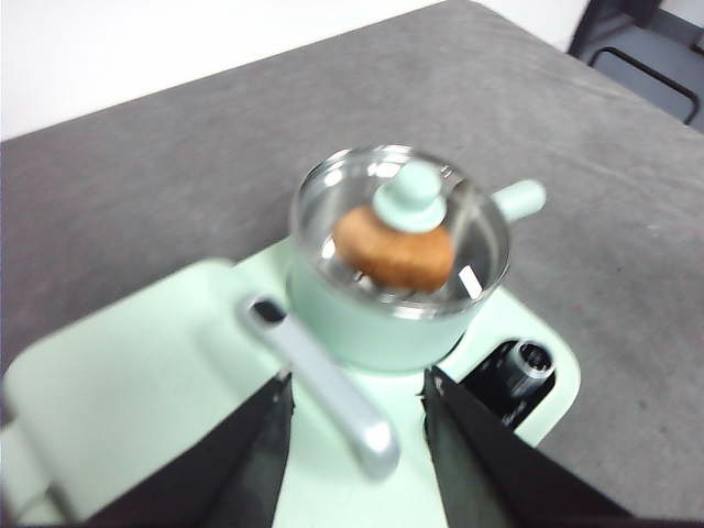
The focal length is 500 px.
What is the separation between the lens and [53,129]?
0.556 metres

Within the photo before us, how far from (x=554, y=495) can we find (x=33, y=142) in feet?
2.049

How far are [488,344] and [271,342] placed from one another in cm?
19.0

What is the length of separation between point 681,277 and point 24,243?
684 mm

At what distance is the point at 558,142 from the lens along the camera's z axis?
0.699m

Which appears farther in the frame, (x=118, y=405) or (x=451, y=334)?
(x=451, y=334)

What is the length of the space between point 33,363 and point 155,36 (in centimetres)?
42.7

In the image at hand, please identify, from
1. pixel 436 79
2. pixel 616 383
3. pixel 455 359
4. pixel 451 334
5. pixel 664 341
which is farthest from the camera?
pixel 436 79

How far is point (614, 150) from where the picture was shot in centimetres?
70.8

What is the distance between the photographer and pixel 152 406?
0.998ft

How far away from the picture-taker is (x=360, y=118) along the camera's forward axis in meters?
0.660

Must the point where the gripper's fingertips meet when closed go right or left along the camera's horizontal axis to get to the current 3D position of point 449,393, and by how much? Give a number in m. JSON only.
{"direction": "right", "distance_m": 0.017}

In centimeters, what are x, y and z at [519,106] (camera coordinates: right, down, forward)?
(23.5, -23.4, 74.0)

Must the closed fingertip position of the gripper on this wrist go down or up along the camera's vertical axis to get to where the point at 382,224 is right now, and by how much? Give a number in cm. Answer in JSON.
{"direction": "up", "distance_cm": 5.8}

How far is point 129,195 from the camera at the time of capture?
1.685ft

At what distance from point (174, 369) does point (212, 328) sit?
0.037 m

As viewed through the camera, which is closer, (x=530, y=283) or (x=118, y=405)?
(x=118, y=405)

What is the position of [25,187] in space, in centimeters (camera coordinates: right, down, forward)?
(-33.3, -7.7, 49.9)

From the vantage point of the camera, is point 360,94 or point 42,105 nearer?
point 42,105

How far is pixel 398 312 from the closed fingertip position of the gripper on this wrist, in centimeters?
18.8

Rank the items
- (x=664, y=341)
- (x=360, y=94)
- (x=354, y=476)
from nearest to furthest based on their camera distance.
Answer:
(x=354, y=476)
(x=664, y=341)
(x=360, y=94)

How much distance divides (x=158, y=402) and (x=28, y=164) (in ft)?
1.176

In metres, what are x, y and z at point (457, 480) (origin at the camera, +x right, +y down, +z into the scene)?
(0.018, 0.040, 0.093)

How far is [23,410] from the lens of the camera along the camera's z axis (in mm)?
292

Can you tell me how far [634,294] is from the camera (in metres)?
0.546

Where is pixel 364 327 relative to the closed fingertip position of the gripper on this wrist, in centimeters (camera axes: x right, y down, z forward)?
(0.2, 1.2, 20.6)

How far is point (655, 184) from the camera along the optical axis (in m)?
0.675
